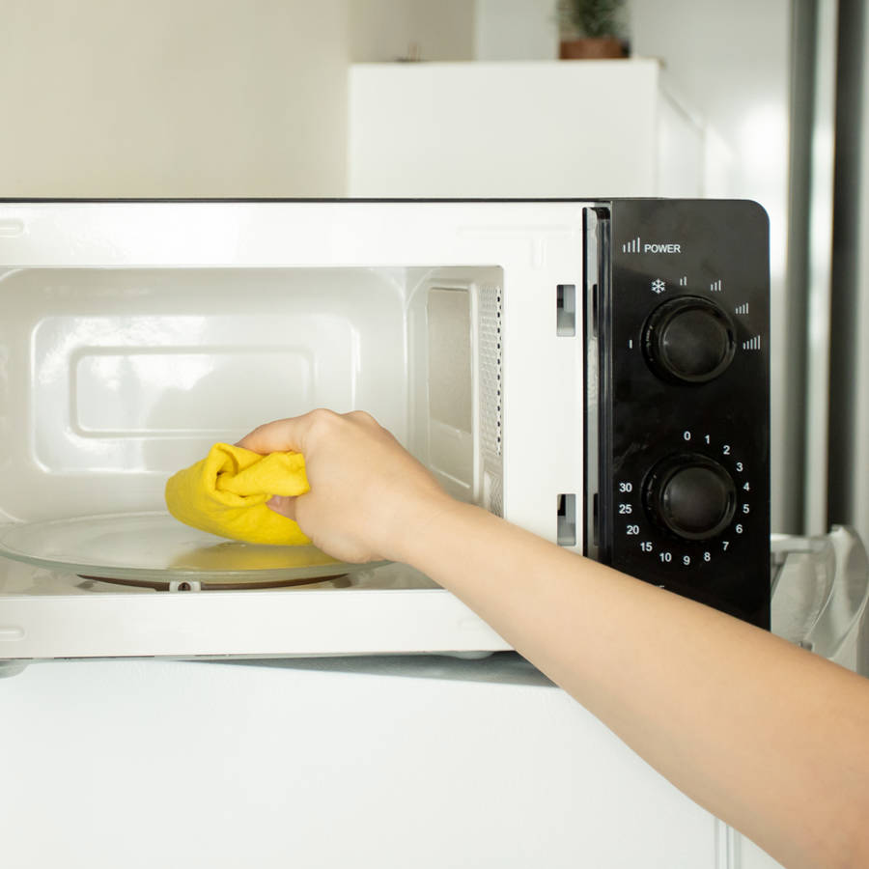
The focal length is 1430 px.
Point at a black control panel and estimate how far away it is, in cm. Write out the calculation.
Location: (681, 397)
Edges: (669, 200), (698, 600)
Size in the image = √((698 - 669)² + (600 - 200)²) = 401 px
Actual size ≈ 21.7 cm
Depth = focal length · actual size / size in the image = 1430 · 21.7 / 401 = 77.4 cm
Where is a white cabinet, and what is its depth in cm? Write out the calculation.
Location: (524, 132)
Edges: (350, 126), (718, 141)
Size in the image = √((718 - 350)² + (141 - 126)²) = 368 px
Actual size ≈ 43.5 cm
Depth = focal length · actual size / size in the image = 1430 · 43.5 / 368 = 169.0 cm
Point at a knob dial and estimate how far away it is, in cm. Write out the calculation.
Location: (688, 340)
Edges: (643, 335), (735, 345)
Size in the image = √((735 - 643)² + (345 - 335)²) = 93 px
Actual size ≈ 4.9 cm
Depth = focal length · actual size / size in the image = 1430 · 4.9 / 93 = 75.3 cm
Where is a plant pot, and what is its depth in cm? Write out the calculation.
Location: (592, 48)
Edges: (559, 51), (626, 46)
Size in the image = √((626 - 559)² + (51 - 46)²) = 67 px
Actual size ≈ 8.9 cm
Depth = focal length · actual size / size in the image = 1430 · 8.9 / 67 = 190.0 cm
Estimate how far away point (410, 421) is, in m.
1.070
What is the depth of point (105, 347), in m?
1.021
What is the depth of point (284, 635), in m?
0.768
